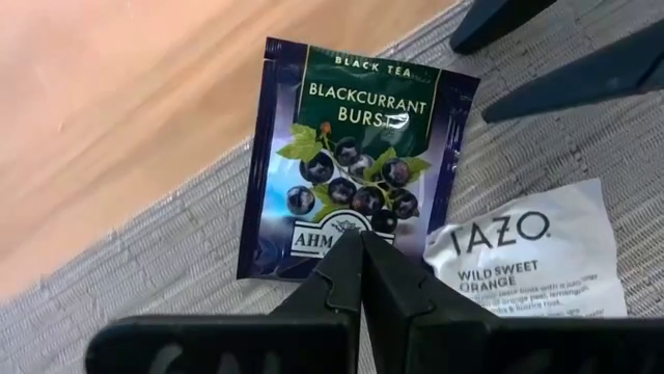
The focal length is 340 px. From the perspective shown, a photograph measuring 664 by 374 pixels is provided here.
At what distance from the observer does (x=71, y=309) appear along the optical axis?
0.364 feet

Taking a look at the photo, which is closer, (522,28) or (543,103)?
(543,103)

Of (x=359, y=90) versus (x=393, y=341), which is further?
(x=359, y=90)

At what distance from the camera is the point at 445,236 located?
0.359 ft

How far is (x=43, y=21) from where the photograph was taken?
0.10 meters

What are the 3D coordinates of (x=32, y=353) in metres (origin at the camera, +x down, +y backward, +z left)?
(0.055, -0.112, 0.101)

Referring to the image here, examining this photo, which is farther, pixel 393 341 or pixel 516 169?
pixel 516 169

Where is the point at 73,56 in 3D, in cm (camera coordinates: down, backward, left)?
(-4.1, -10.2, 8.0)

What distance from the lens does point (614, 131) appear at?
0.368 ft

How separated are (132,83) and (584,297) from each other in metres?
0.16

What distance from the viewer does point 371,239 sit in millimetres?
97

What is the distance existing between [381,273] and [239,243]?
0.177 ft

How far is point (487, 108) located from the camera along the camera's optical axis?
0.11 m

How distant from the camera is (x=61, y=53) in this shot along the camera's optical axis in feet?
0.33

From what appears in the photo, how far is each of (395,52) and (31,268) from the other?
0.14m

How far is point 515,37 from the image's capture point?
0.11 metres

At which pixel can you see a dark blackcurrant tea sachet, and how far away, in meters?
[353,156], 0.105 meters

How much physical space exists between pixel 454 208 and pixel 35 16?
142 millimetres
